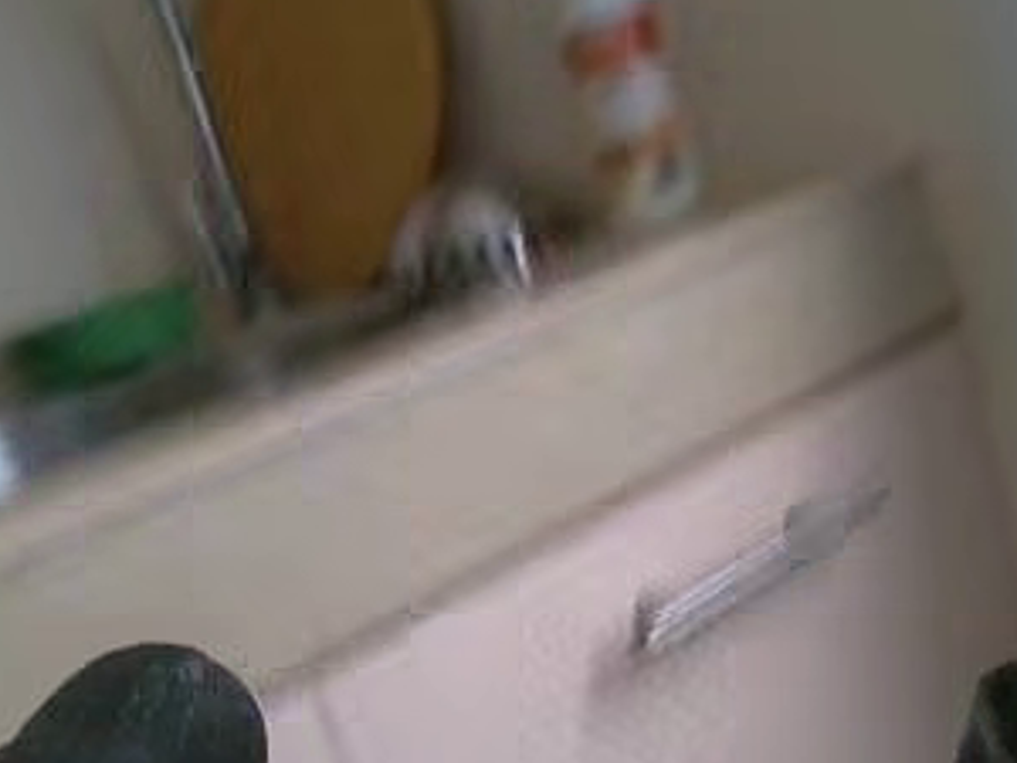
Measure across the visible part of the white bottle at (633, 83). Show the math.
Real size ≈ 4.7 cm
Opposite edges: (585, 97), (670, 74)
Size in pixels = sqrt((670 - 585)^2 + (97 - 74)^2) = 88 px
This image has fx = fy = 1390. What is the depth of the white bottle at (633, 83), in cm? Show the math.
Distance = focal length * real size / size in pixels = 1390 * 4.7 / 88 = 74.2 cm
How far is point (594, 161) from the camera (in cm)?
76.0
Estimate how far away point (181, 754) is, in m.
0.088
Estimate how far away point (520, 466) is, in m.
0.544
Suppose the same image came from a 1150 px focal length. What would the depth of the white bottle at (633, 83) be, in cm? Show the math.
Distance = focal length * real size / size in pixels = 1150 * 4.7 / 88 = 61.4 cm
